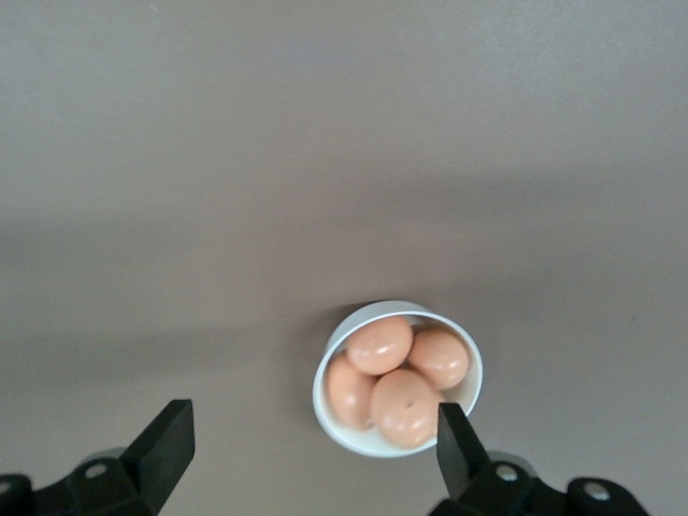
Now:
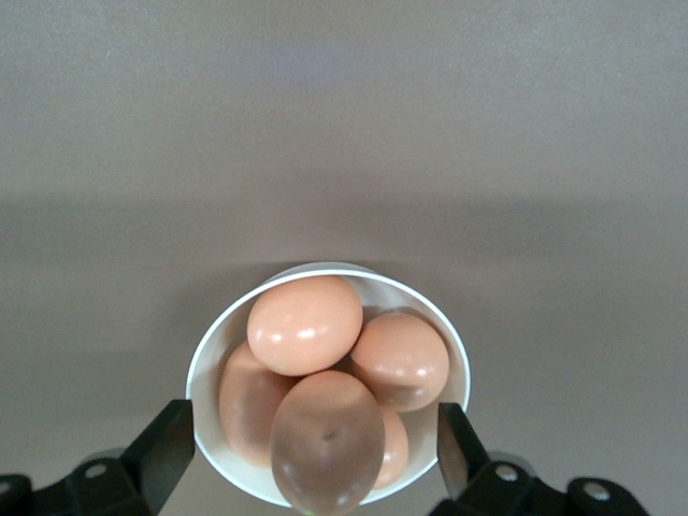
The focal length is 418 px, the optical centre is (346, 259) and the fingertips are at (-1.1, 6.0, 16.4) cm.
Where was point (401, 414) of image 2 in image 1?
[442, 391]
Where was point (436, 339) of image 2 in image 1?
[459, 344]
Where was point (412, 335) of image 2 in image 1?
[444, 344]
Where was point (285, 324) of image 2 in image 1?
[370, 346]
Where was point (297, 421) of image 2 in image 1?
[388, 399]
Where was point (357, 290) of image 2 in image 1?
[405, 318]
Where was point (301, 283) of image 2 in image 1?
[376, 322]
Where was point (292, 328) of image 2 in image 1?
[375, 348]
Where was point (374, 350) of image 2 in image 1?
[422, 354]
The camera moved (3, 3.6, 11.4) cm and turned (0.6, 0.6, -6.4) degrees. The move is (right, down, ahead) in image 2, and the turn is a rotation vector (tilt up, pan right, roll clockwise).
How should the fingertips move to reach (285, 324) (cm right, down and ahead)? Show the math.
Match in image 1: (370, 346)
Lens distortion: small
Corrected for the turn = (370, 346) rotated by (-0.6, -0.6, 6.4) degrees = (356, 352)
Parallax in x = 356 - 285 = 71 px
Pixels from centre = 356 - 346 = 10 px
Depth = (focal length · move right - pixels from centre · move ahead) / parallax = (418 · 3 - 10 · 11.4) / 71 = (1254 - 114) / 71 = 1140 / 71 = 16.1 cm
Right of the camera = (x - centre x) · depth / focal length = (285 - 346) · 16.1 / 418 = -2.3 cm
Down from the camera = (y - centre y) · depth / focal length = (324 - 259) · 16.1 / 418 = 2.5 cm
From the fingertips = (right, down, depth) - fingertips = (-2.3, 2.5, 16.1) - (-1.1, 6.0, 16.4) = (-1.2, -3.5, -0.3) cm
Is that point where the fingertips would close? no
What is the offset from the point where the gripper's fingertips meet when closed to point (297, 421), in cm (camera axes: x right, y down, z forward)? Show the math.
Match in image 1: (388, 399)
Lens distortion: small
Corrected for the turn = (388, 399) rotated by (-0.6, -0.6, 6.4) degrees = (368, 407)
Parallax in x = 368 - 297 = 71 px
Pixels from centre = 368 - 346 = 22 px
Depth = (focal length · move right - pixels from centre · move ahead) / parallax = (418 · 3 - 22 · 11.4) / 71 = (1254 - 250.8) / 71 = 1003.2 / 71 = 14.1 cm
Right of the camera = (x - centre x) · depth / focal length = (297 - 346) · 14.1 / 418 = -1.7 cm
Down from the camera = (y - centre y) · depth / focal length = (421 - 259) · 14.1 / 418 = 5.5 cm
From the fingertips = (right, down, depth) - fingertips = (-1.7, 5.5, 14.1) - (-1.1, 6.0, 16.4) = (-0.6, -0.5, -2.3) cm
Is that point where the fingertips would close? yes
